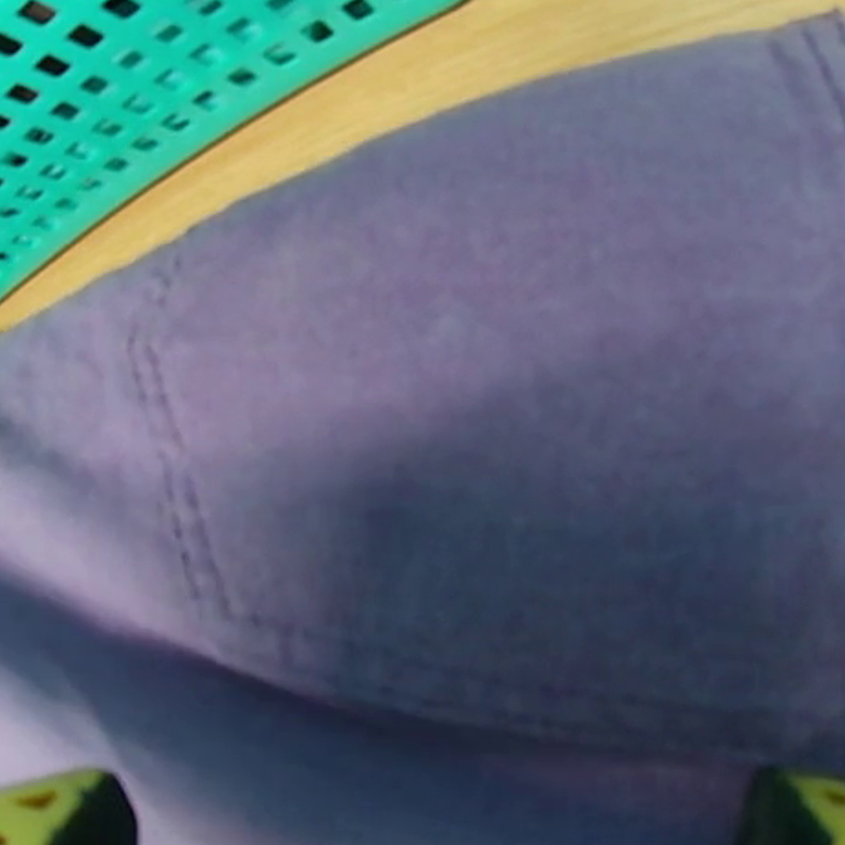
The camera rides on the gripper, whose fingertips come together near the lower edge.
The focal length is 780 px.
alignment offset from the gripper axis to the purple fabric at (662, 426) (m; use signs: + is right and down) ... [0.03, -0.04]
